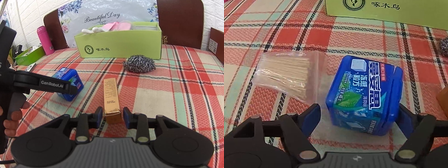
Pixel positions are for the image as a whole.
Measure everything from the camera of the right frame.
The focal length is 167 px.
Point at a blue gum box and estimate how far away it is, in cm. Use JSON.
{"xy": [366, 93], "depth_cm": 12.4}
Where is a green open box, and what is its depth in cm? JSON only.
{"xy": [400, 3], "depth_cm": 24.6}
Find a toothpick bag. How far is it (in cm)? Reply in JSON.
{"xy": [284, 75], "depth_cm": 17.8}
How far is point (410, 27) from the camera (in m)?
0.274
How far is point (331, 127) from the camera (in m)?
0.160
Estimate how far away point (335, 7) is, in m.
0.260
